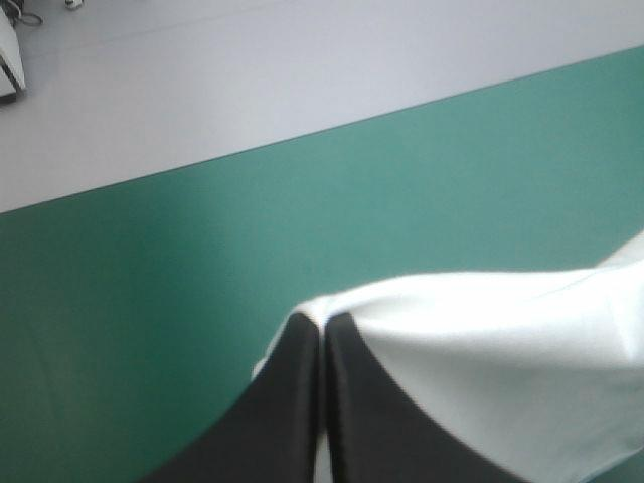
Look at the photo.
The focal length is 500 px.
closer: pixel (75, 21) or pixel (296, 167)	Pixel (296, 167).
pixel (188, 106) camera distance	1.83 m.
pixel (152, 233) depth from viewpoint	0.61 m.
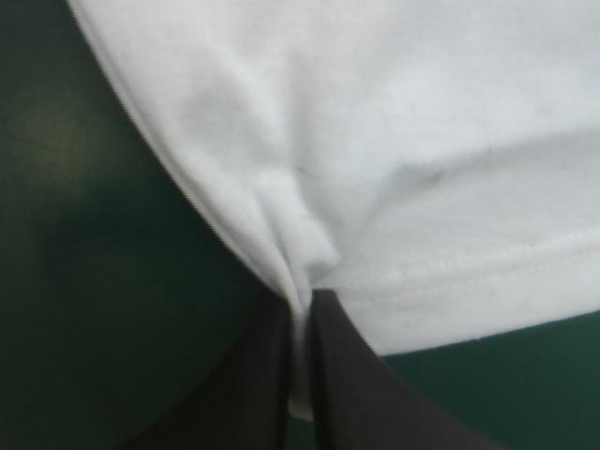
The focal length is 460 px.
closer: pixel (59, 78) or pixel (457, 225)	Pixel (59, 78).
pixel (293, 146) camera distance	0.11 m.
pixel (371, 419) depth from viewpoint	0.06 m.
